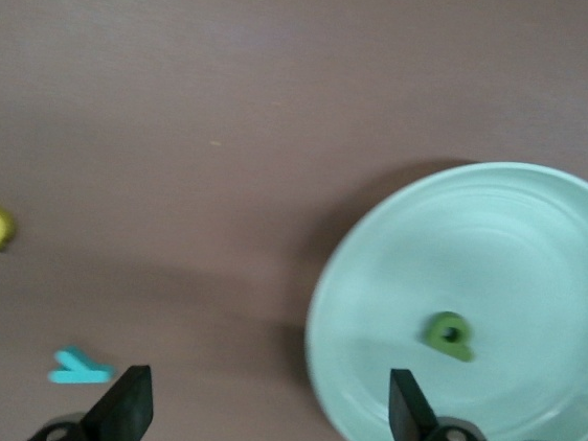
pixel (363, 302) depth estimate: 0.24 m
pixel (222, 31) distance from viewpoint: 0.21 m
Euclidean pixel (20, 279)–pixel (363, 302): 0.20 m
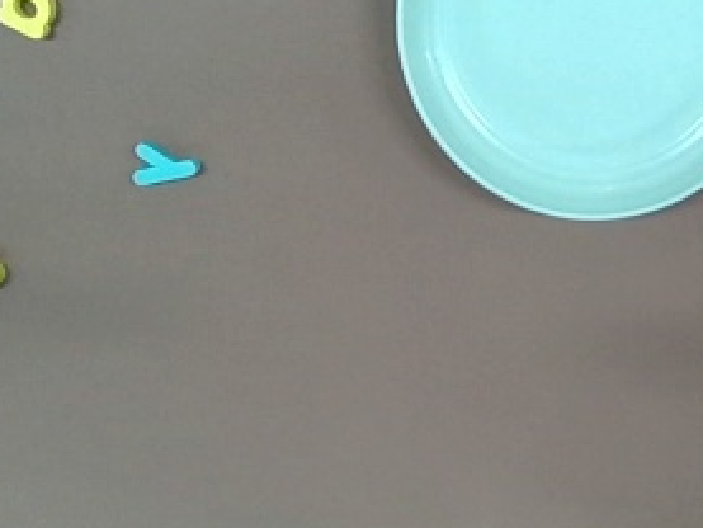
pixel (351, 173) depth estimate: 0.54 m
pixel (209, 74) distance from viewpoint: 0.54 m
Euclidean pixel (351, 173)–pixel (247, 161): 0.06 m
